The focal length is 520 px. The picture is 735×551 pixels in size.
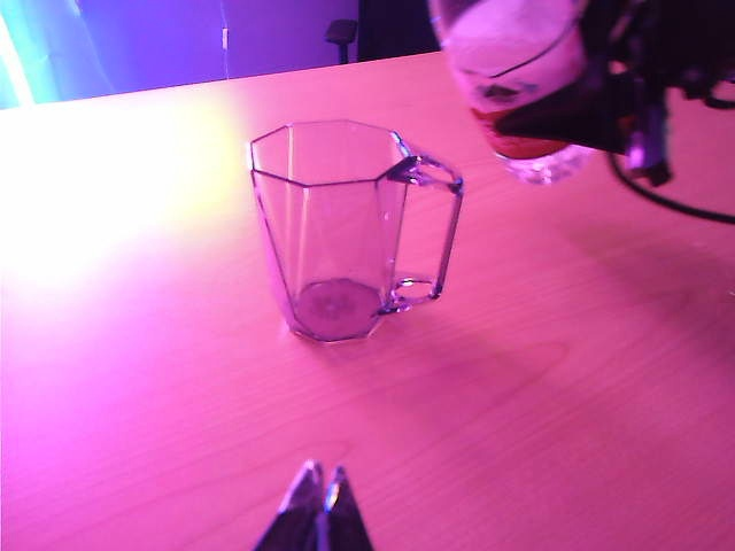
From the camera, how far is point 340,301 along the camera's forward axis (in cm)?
28.1

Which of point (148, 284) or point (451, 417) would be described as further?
point (148, 284)

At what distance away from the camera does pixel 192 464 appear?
23.6 centimetres

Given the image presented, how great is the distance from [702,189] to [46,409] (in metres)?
0.514

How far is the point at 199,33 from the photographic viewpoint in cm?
175.7

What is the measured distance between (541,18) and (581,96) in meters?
0.048

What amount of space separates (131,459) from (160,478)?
0.061ft

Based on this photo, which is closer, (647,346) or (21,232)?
(647,346)

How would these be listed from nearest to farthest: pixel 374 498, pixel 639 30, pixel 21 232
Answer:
pixel 374 498 < pixel 639 30 < pixel 21 232

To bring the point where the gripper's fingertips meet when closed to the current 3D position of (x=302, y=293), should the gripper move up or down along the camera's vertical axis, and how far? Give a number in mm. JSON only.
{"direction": "up", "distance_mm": 29}

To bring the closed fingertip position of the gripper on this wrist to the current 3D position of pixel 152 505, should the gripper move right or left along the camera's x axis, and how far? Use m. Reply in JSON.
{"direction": "left", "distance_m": 0.085}

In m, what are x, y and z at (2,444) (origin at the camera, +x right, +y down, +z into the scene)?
(-0.174, 0.078, 0.243)

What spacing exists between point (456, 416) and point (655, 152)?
0.163 metres

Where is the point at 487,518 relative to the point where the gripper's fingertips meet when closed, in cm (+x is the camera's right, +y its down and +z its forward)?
(5.5, 6.3, 12.3)

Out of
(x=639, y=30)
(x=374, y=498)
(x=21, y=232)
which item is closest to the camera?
(x=374, y=498)

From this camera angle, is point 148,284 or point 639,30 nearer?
point 639,30

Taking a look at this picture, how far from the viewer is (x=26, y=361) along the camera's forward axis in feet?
0.937

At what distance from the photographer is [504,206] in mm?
433

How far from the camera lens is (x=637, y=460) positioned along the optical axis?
24.1cm

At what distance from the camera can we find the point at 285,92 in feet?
2.173

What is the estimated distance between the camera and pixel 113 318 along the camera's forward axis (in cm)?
31.5

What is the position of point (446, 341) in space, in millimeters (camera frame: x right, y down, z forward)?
(40, 38, 302)

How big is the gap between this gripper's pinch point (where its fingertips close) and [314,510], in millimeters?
8

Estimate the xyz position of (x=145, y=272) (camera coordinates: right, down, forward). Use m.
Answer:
(-0.156, -0.003, 0.352)

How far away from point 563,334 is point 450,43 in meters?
0.177

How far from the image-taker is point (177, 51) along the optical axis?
174.9 cm

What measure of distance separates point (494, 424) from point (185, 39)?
185.3cm
